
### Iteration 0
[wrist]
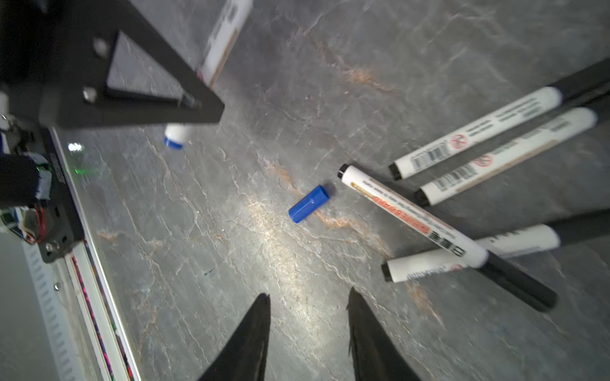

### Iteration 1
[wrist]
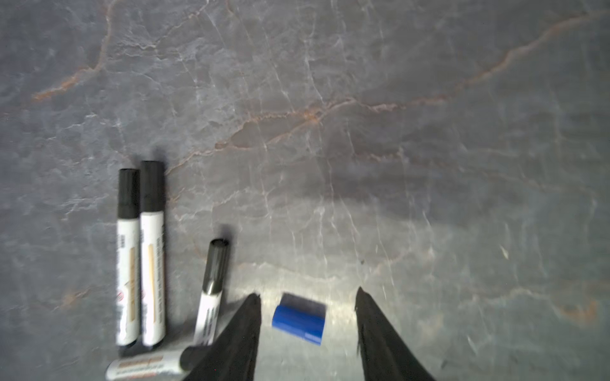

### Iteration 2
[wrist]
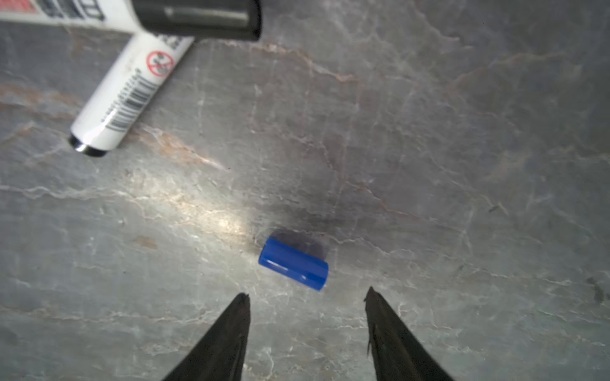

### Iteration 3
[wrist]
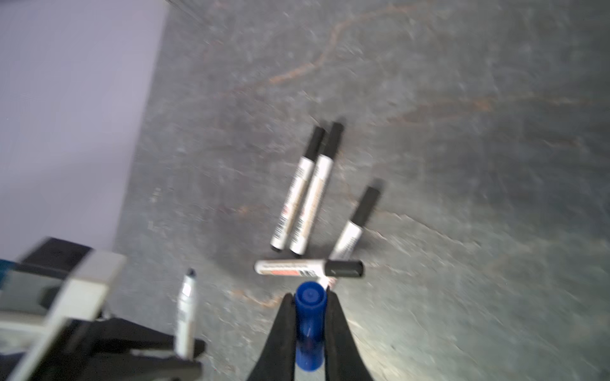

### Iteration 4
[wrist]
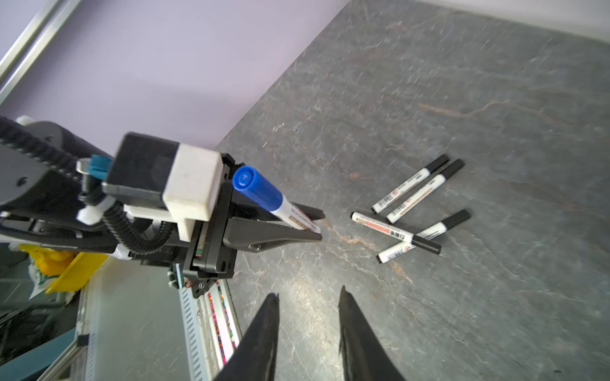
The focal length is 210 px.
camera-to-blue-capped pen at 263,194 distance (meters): 0.116
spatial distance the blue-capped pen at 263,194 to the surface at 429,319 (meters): 0.289
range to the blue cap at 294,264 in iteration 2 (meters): 0.105
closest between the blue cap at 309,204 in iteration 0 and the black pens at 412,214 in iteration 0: black pens
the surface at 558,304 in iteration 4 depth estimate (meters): 0.229
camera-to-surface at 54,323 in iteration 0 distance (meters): 0.274
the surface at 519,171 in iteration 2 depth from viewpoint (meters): 0.110
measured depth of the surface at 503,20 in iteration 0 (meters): 0.147
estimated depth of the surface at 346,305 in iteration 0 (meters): 0.172
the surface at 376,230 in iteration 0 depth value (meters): 0.167
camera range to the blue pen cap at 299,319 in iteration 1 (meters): 0.146
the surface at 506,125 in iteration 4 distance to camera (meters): 0.312
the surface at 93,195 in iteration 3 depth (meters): 0.491
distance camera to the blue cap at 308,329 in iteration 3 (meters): 0.084
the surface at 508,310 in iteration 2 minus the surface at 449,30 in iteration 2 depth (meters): 0.047
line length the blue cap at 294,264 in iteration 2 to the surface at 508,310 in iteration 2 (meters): 0.145
